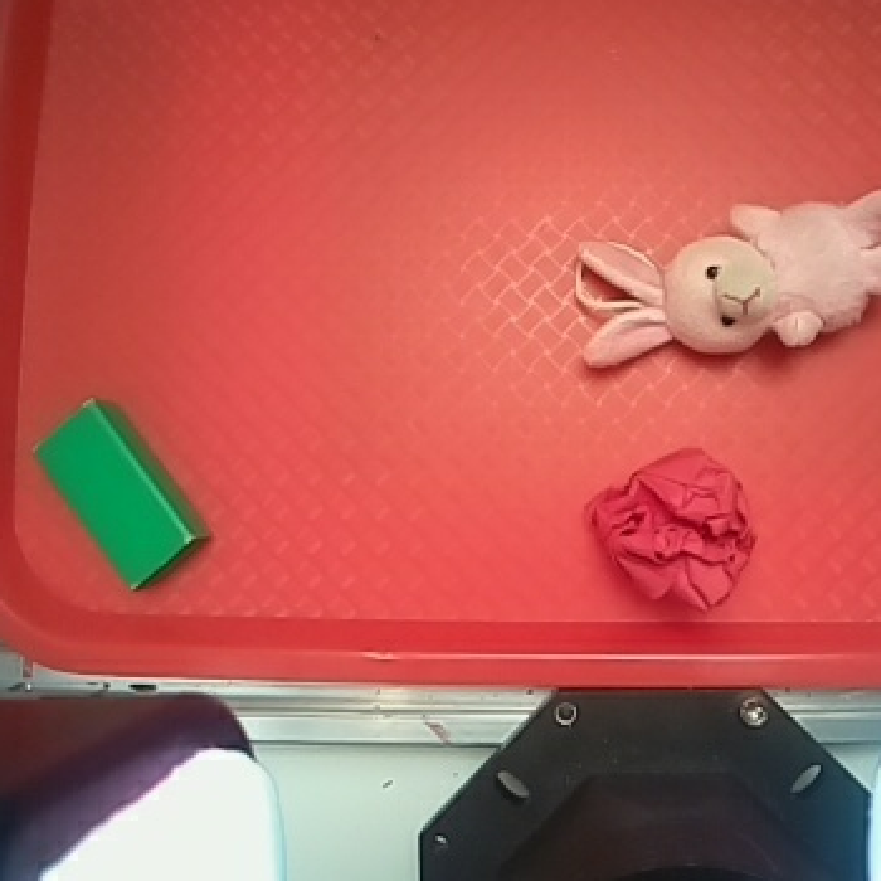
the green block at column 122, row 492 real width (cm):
3.4
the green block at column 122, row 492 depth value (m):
0.277
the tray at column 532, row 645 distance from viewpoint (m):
0.271
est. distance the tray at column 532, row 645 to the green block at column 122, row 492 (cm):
14.8
